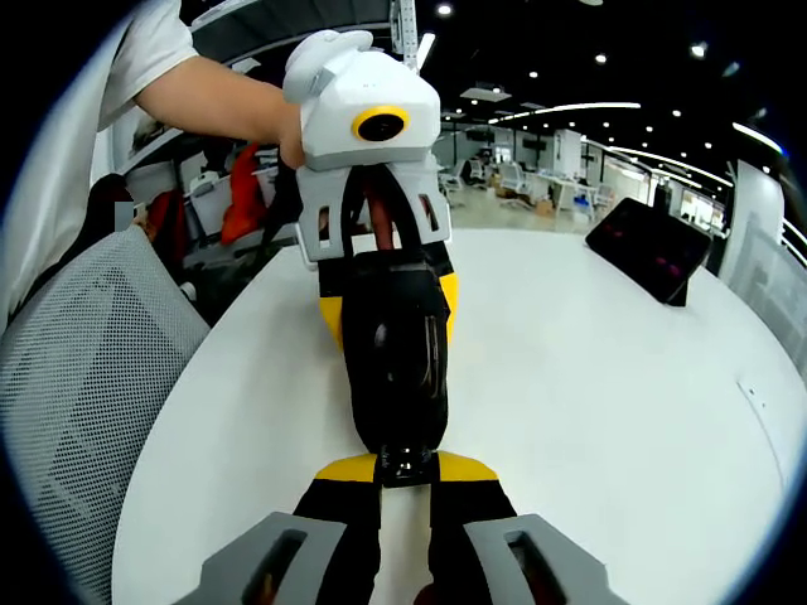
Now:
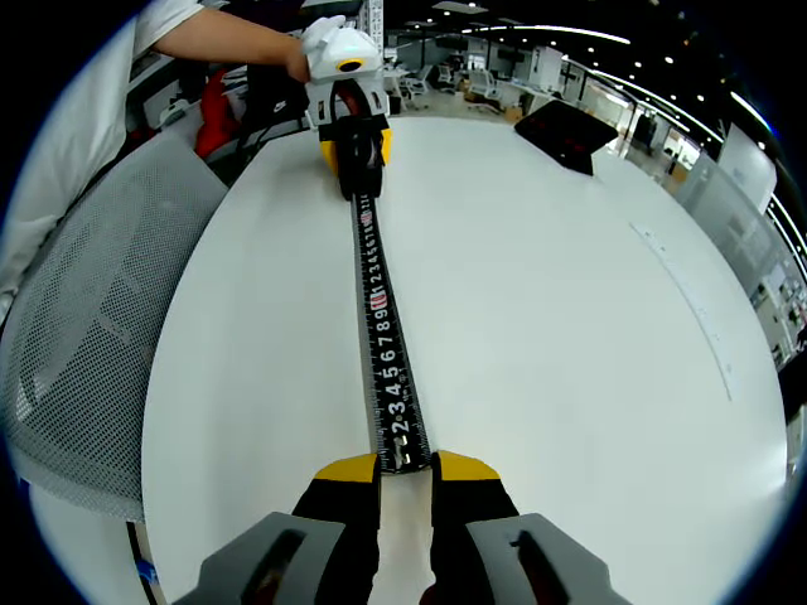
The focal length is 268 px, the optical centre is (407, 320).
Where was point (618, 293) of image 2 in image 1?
out of view
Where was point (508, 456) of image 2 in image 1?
out of view
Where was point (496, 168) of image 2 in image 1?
[600, 334]
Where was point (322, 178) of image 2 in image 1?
[328, 356]
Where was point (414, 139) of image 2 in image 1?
[471, 272]
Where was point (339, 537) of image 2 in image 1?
on the gripper
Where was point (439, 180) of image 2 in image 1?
[530, 384]
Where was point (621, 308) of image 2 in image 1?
out of view
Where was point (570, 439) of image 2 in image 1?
out of view
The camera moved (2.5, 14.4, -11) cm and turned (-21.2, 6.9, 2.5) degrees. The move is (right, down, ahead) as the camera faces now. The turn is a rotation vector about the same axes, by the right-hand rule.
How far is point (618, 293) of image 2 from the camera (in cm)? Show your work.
Same point in image 1: out of view, so can't triangulate
Depth by eye ≈ 18.7 cm
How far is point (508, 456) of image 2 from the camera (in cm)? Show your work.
Same point in image 1: out of view, so can't triangulate
Depth by eye ≈ 12.3 cm
